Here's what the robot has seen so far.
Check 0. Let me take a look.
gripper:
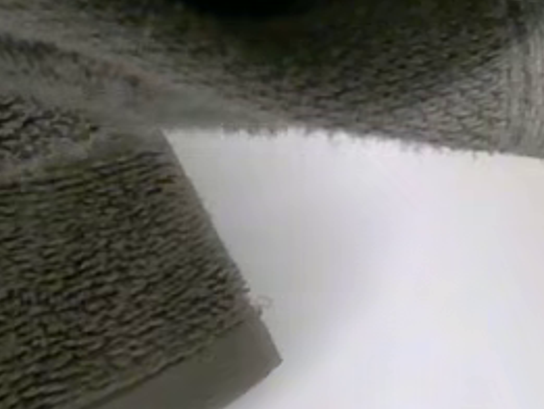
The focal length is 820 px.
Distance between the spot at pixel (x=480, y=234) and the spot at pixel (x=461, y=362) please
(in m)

Around 0.081m.

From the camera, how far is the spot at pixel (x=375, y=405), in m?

Around 0.248m.

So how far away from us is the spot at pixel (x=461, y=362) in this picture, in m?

Around 0.296m.

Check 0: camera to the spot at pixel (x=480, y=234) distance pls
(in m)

Around 0.360m.

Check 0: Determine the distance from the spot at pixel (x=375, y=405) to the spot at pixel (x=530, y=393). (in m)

Around 0.107m.

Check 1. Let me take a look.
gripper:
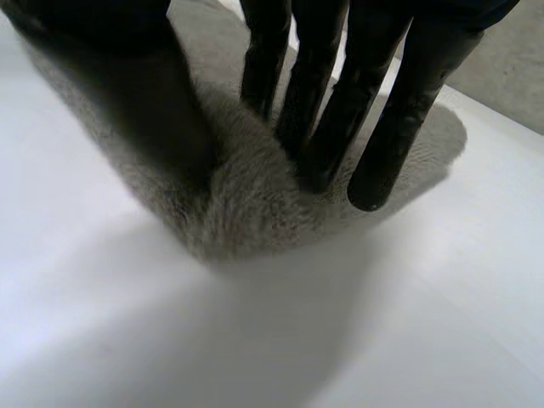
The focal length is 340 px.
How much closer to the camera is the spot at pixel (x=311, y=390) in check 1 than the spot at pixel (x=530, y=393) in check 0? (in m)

0.218m.

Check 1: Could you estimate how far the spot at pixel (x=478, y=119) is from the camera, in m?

Around 0.488m.

